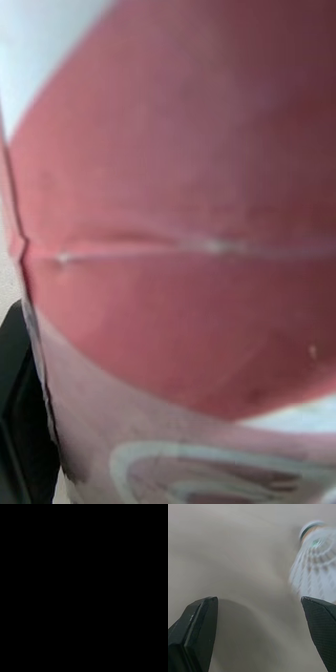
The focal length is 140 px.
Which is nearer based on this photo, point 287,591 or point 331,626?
point 331,626

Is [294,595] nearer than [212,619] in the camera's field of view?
No

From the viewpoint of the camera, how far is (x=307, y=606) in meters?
0.09

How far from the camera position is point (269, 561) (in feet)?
0.45

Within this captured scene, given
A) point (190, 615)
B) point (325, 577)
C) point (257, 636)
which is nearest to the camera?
point (190, 615)

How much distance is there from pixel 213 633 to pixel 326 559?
0.430 feet

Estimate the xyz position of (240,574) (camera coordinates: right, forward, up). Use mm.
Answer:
(-10, 125, 12)

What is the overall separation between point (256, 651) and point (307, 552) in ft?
0.36

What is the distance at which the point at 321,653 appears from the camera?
0.08m

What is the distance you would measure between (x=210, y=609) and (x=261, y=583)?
5.9 cm

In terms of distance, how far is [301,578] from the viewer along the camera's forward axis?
13.7cm

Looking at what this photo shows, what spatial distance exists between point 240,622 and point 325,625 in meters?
0.06

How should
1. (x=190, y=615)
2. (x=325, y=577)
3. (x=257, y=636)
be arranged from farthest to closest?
(x=325, y=577), (x=257, y=636), (x=190, y=615)

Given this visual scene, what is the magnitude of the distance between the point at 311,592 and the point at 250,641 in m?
0.07

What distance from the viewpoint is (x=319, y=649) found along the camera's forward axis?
80 mm

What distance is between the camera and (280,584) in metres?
0.13

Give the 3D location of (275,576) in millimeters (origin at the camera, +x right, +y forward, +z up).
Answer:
(22, 132, 11)

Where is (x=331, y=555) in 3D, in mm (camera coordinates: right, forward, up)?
(82, 144, 34)

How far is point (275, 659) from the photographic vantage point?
0.09 metres

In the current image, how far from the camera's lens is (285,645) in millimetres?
100

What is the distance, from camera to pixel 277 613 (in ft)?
0.37

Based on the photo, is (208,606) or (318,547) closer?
(208,606)

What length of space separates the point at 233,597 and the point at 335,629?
7.4 centimetres
